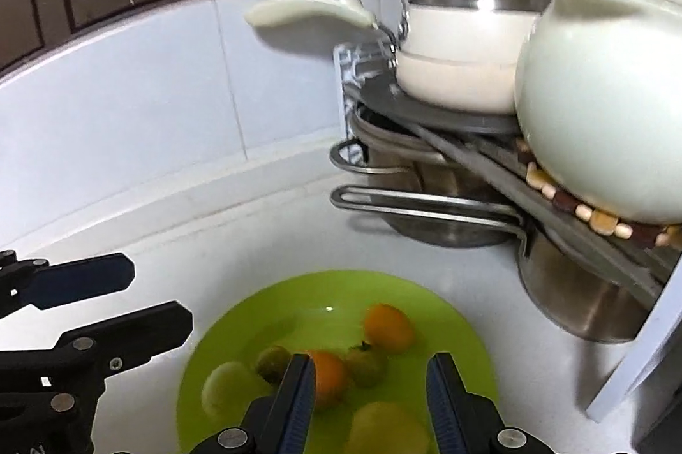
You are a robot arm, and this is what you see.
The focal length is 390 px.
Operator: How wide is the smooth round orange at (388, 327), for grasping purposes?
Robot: 0.039 m
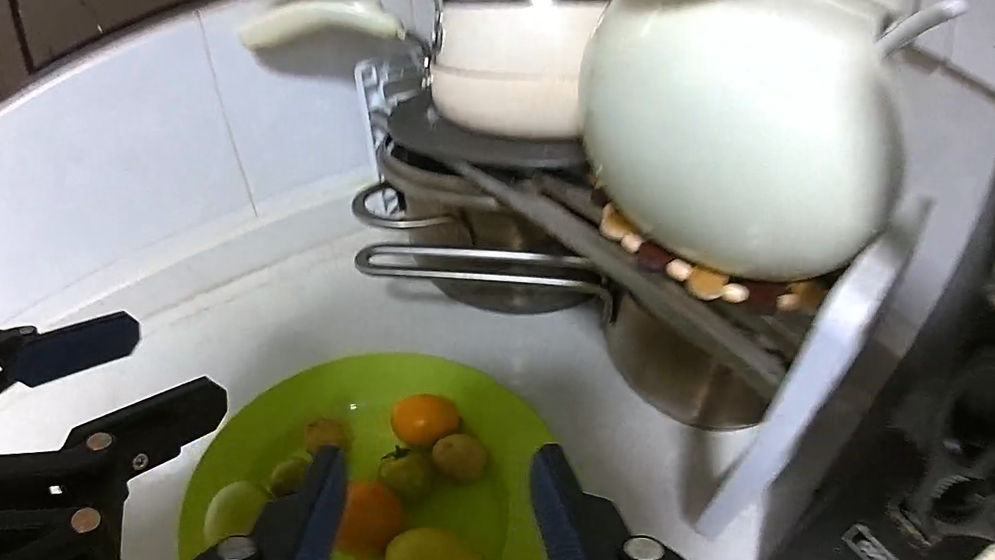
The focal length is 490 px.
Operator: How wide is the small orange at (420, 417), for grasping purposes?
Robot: 0.037 m
